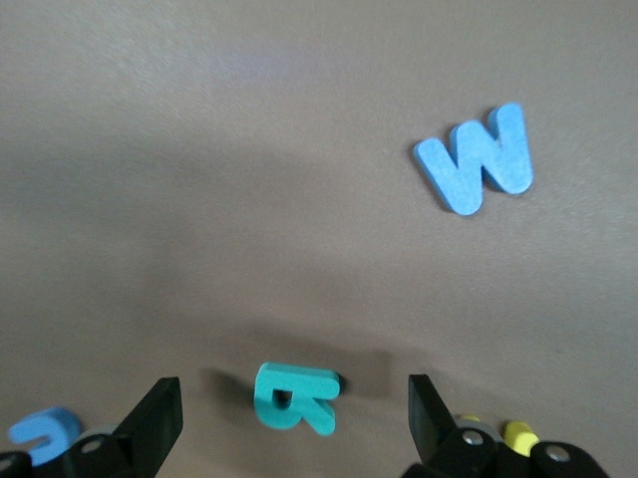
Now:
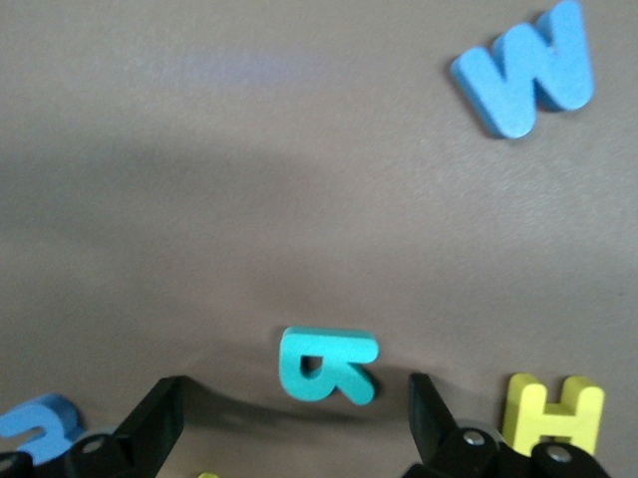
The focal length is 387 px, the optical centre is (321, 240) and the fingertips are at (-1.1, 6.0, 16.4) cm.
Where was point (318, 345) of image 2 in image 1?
[289, 380]
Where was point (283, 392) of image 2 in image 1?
[257, 420]
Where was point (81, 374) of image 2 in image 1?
[83, 390]
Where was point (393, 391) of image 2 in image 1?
[353, 424]
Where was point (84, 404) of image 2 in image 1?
[85, 418]
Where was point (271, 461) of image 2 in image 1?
out of view
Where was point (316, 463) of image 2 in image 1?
out of view
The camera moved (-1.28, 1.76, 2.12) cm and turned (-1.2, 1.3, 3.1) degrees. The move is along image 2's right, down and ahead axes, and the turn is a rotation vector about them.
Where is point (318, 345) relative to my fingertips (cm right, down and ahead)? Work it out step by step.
Match in image 1: (289, 380)
Lens distortion: small
Without the rotation = (289, 380) rotated by (1.2, -1.3, -3.1) degrees = (288, 373)
Parallax in x = 288 - 318 = -30 px
Pixels from centre = 288 - 321 = -33 px
Depth = (focal length × move right - pixels from centre × move ahead) / parallax = (387 × (-1.28) - (-33) × 2.12) / (-30) = (-495.36 - (-69.96)) / (-30) = -425.4 / (-30) = 14.2 cm
Right of the camera = (x - centre x) × depth / focal length = (318 - 321) × 14.2 / 387 = -0.1 cm
Down from the camera = (y - centre y) × depth / focal length = (345 - 240) × 14.2 / 387 = 3.9 cm
Offset = (right, down, depth) - fingertips = (-0.1, 3.9, 14.2) - (-1.1, 6.0, 16.4) = (1.0, -2.1, -2.2) cm
Between the fingers? no
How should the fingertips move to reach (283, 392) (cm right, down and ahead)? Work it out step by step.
Match in image 1: (257, 420)
Lens distortion: small
Without the rotation = (257, 420) rotated by (1.2, -1.3, -3.1) degrees = (258, 414)
Parallax in x = 258 - 283 = -25 px
Pixels from centre = 258 - 321 = -63 px
Depth = (focal length × move right - pixels from centre × move ahead) / parallax = (387 × (-1.28) - (-63) × 2.12) / (-25) = (-495.36 - (-133.56)) / (-25) = -361.8 / (-25) = 14.5 cm
Right of the camera = (x - centre x) × depth / focal length = (283 - 321) × 14.5 / 387 = -1.4 cm
Down from the camera = (y - centre y) × depth / focal length = (392 - 240) × 14.5 / 387 = 5.7 cm
Offset = (right, down, depth) - fingertips = (-1.4, 5.7, 14.5) - (-1.1, 6.0, 16.4) = (-0.3, -0.3, -1.9) cm
Between the fingers? yes
